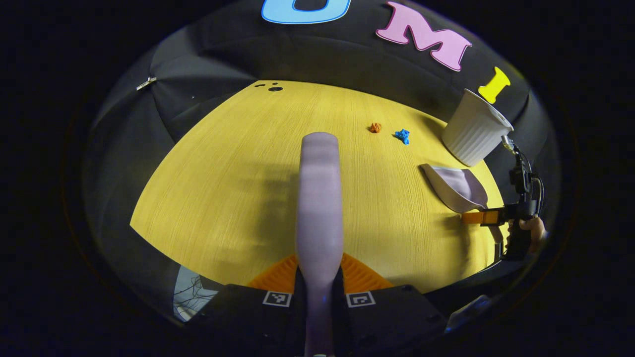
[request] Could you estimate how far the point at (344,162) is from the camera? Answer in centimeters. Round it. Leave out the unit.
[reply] 31
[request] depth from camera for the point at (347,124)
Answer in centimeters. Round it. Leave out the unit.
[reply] 39
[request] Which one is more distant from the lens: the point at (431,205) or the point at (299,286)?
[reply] point at (431,205)
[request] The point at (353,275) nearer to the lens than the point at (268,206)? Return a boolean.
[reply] true
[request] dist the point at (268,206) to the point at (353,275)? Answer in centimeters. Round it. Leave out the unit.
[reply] 18
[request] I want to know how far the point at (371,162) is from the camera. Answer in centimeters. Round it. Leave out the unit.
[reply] 32
